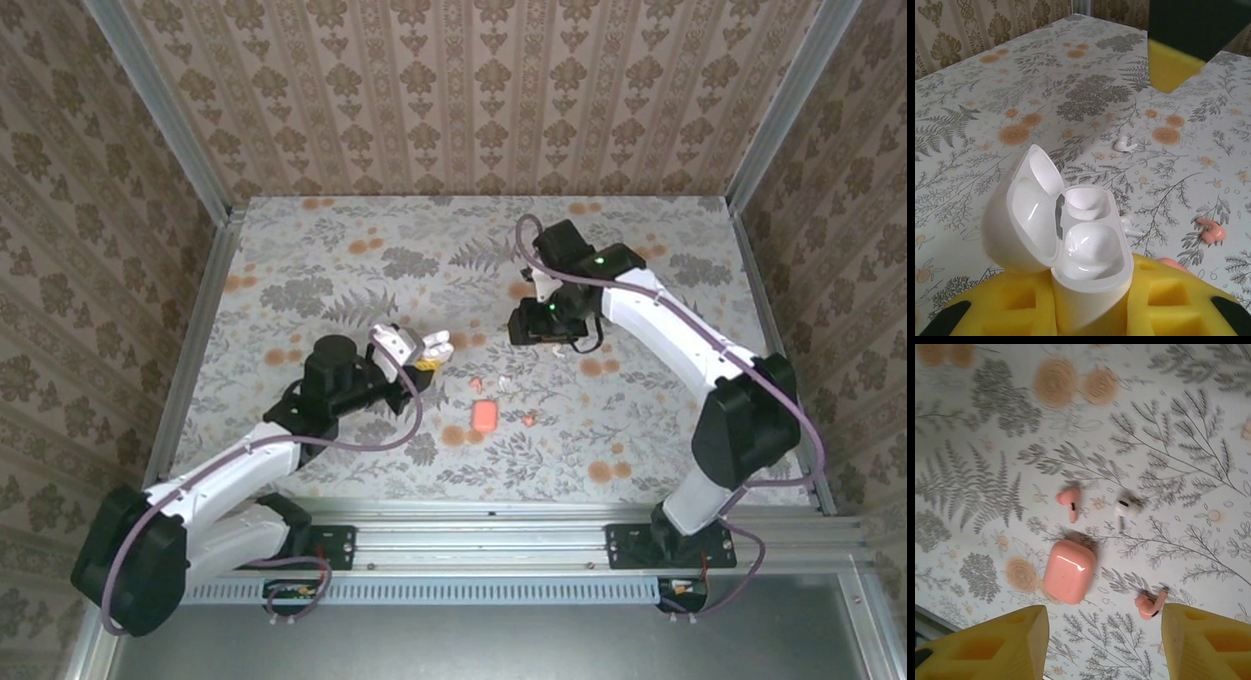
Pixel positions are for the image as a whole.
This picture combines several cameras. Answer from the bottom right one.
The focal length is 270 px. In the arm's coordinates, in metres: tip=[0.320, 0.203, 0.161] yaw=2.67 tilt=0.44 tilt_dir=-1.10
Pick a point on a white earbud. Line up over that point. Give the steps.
White earbud: at (1126, 508)
Where the gripper would land: (1165, 523)
Offset right in the image ≈ -0.030 m
Offset up in the image ≈ 0.013 m
Image right, in the arm's axes = (cos(yaw), sin(yaw)) = (cos(2.67), sin(2.67)) = (-0.891, 0.454)
Image up, in the arm's axes = (-sin(yaw), cos(yaw)) = (-0.454, -0.891)
Move = offset right × image right + offset up × image up = -0.030 × (-0.891, 0.454) + 0.013 × (-0.454, -0.891) = (0.021, -0.025) m
New position = tip + move = (0.320, 0.203) + (0.021, -0.025) = (0.341, 0.178) m
Length of the move = √(0.021² + (-0.025)²) = 0.033 m
Lined up before moving (within 0.02 m)? 0.033 ≥ 0.02, so no
